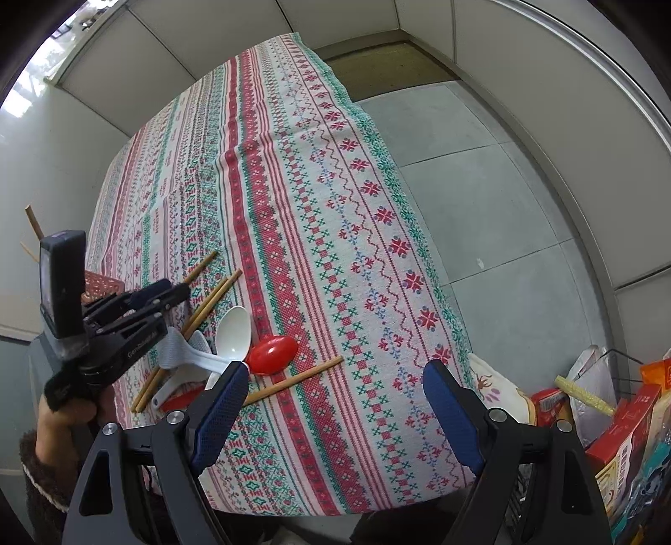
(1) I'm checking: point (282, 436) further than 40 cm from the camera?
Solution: no
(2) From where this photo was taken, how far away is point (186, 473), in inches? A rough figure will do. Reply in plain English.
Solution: From where the picture was taken, point (186, 473) is about 2 in away.
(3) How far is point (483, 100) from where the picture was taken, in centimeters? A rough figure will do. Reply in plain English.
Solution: Relative to the camera, point (483, 100) sits at a depth of 53 cm.
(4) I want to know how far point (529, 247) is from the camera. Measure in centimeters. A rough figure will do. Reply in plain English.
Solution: Along the camera's viewing axis, point (529, 247) is 44 cm out.
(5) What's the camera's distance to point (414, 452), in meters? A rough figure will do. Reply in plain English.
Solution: Point (414, 452) sits 0.16 m from the camera.
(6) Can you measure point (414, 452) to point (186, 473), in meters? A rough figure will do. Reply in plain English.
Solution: Between point (414, 452) and point (186, 473), the distance is 0.16 m.
